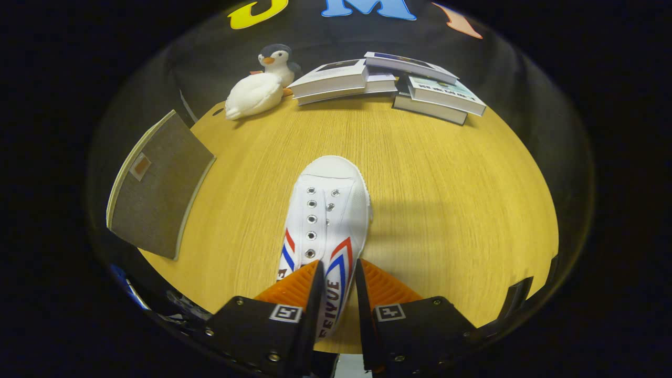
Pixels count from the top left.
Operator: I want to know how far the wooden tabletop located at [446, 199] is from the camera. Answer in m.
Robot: roughly 0.196 metres
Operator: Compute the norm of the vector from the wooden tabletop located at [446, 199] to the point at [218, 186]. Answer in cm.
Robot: roughly 38.1 centimetres
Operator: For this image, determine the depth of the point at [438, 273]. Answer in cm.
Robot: roughly 15.4 centimetres
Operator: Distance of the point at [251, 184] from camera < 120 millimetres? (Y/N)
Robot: N
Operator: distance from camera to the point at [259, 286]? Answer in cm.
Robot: roughly 17.2 centimetres
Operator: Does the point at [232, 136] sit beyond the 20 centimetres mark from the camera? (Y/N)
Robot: Y
